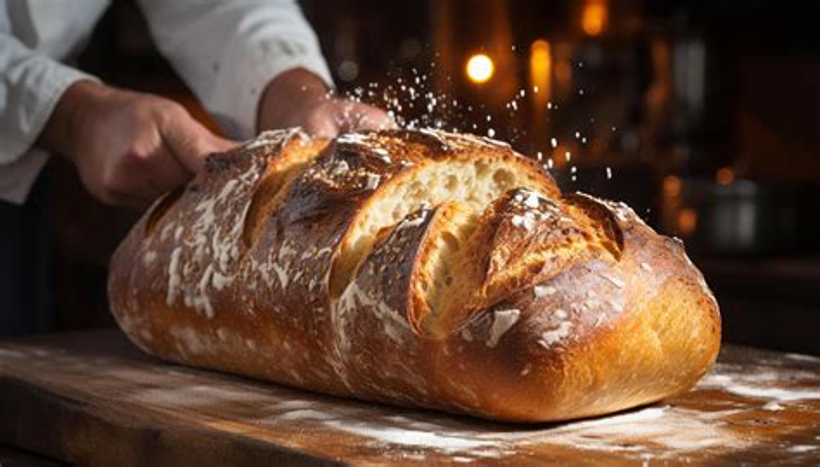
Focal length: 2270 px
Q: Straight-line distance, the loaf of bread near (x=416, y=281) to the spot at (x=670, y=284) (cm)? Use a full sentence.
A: The distance separating the loaf of bread near (x=416, y=281) and the spot at (x=670, y=284) is roughly 14.9 centimetres.
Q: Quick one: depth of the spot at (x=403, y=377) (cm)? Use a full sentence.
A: Relative to the camera, the spot at (x=403, y=377) sits at a depth of 130.7 centimetres.
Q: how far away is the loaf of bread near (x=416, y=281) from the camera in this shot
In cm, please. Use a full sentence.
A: Measured from the camera, the loaf of bread near (x=416, y=281) is 130.2 centimetres away.
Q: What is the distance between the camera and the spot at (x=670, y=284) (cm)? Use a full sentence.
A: The camera is separated from the spot at (x=670, y=284) by 131.9 centimetres.
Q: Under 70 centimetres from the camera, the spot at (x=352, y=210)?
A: No
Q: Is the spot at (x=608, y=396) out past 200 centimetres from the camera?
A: No
